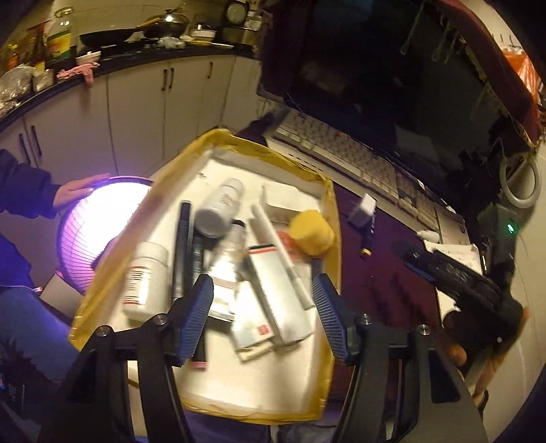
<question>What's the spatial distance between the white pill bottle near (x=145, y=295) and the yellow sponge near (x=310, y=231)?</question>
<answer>15.8 cm</answer>
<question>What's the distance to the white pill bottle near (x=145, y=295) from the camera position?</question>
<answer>12.5 cm</answer>
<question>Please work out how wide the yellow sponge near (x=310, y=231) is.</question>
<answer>3.9 cm</answer>
